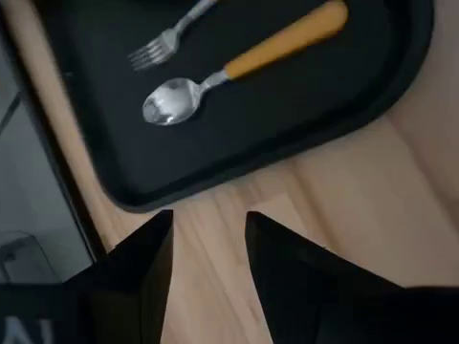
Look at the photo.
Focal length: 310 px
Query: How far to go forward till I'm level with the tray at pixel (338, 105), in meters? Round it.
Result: 0.15 m
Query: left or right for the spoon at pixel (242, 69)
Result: Right
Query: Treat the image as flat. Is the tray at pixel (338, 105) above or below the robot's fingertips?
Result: Above
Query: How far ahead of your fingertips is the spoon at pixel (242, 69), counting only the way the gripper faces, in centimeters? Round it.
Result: 20 cm
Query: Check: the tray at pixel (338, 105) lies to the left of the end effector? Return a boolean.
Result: False
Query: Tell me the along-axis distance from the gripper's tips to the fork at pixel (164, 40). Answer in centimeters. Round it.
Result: 28 cm
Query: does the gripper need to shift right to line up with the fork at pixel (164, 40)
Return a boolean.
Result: False
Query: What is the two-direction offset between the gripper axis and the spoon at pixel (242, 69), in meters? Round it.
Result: 0.04 m to the right and 0.05 m up
